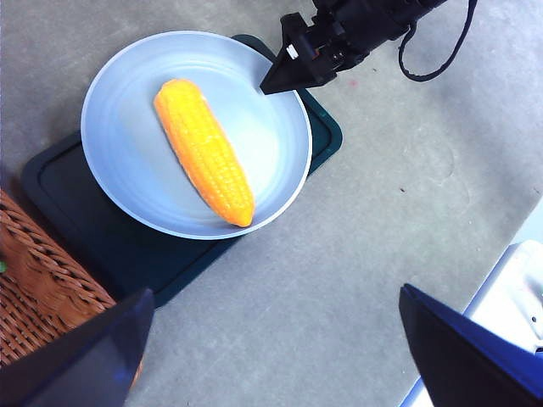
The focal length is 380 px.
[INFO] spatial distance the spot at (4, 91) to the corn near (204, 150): 19.1 cm
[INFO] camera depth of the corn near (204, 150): 32.5 cm
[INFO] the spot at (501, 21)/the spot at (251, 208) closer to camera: the spot at (251, 208)
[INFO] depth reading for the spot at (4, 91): 34.4 cm
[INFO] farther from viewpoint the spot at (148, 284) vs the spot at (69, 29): the spot at (69, 29)
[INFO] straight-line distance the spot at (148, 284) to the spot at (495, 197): 39.2 cm
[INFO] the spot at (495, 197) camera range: 45.2 cm
